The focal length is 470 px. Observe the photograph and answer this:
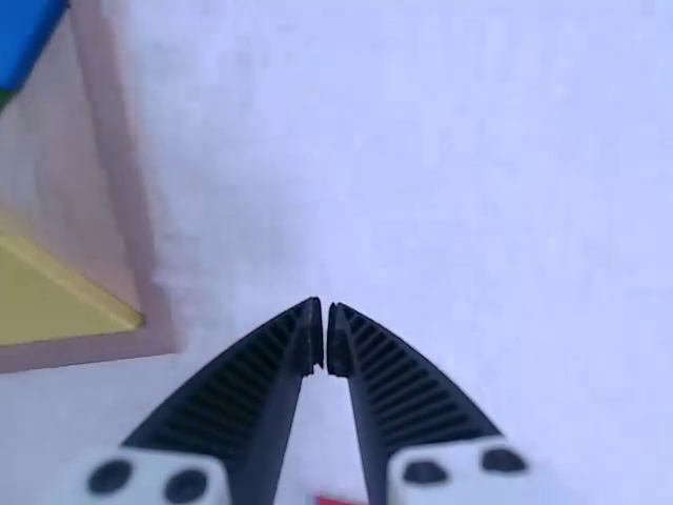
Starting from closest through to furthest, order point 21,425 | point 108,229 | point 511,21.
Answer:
point 511,21, point 108,229, point 21,425

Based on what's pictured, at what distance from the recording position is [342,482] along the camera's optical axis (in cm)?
17.1

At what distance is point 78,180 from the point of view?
0.476 ft

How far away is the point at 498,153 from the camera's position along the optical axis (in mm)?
137

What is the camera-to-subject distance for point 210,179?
14.4 cm

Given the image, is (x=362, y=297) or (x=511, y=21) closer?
(x=511, y=21)

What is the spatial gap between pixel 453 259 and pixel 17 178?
0.448 feet

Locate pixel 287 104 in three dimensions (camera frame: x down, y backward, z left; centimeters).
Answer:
(-4.3, -13.7, 1.7)

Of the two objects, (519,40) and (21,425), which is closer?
(519,40)

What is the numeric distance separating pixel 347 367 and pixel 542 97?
0.300 ft

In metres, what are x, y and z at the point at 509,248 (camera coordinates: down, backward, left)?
(-0.001, -0.144, -0.049)

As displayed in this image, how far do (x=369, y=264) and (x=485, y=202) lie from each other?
3.9 centimetres

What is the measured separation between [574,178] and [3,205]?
0.570 feet

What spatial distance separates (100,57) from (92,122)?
0.063 feet

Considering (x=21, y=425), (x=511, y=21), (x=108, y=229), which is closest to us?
(x=511, y=21)

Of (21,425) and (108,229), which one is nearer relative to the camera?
(108,229)

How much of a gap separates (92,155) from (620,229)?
15.9 cm

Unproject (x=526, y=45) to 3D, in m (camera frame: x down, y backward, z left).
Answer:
(-0.056, -0.130, -0.049)

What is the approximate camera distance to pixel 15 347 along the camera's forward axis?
6.35 inches

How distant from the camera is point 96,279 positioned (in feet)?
0.504

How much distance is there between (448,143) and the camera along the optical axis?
0.137 meters

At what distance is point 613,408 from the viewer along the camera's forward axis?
0.514 ft

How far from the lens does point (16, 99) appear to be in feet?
0.460
